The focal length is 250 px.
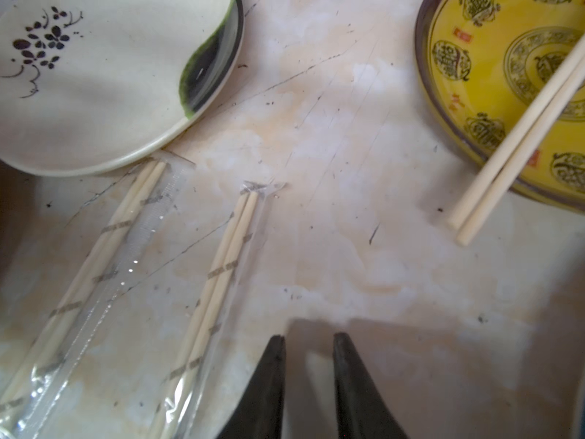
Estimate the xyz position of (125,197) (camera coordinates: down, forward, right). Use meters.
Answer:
(-0.011, 0.132, -0.086)

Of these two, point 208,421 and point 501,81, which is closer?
point 208,421

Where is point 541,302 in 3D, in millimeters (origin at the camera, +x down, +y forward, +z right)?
(32, 95, 102)

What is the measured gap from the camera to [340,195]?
119mm

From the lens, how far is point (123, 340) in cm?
11.3

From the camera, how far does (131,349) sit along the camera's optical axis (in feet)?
0.364

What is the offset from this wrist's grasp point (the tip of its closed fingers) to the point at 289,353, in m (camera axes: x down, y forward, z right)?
(0.002, 0.007, -0.007)

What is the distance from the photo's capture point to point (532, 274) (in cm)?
9.8

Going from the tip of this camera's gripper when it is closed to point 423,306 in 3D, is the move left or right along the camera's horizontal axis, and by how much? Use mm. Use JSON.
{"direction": "right", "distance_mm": 49}

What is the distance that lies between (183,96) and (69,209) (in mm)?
82

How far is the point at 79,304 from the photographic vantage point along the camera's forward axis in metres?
0.119

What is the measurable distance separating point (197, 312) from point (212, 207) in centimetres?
4.6

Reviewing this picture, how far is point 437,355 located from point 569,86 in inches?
4.59

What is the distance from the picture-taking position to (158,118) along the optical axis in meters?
0.140

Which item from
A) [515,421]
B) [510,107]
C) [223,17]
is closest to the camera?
[515,421]

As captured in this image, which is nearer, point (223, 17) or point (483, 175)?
point (483, 175)

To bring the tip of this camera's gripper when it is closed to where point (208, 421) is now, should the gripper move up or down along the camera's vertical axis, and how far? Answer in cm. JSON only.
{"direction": "down", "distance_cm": 2.5}

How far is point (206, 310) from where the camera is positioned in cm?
11.2

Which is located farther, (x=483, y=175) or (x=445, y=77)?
(x=445, y=77)

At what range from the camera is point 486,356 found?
0.093 metres

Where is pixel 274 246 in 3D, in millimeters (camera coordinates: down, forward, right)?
(12, 116, -8)

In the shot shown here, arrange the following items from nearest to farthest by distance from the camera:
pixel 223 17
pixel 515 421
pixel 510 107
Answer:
pixel 515 421 → pixel 510 107 → pixel 223 17

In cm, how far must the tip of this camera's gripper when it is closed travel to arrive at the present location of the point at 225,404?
3.9

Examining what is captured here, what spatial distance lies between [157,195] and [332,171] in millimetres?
91

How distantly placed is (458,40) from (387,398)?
170 mm

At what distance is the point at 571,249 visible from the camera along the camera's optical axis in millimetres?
98

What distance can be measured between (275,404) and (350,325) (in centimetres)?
4.0
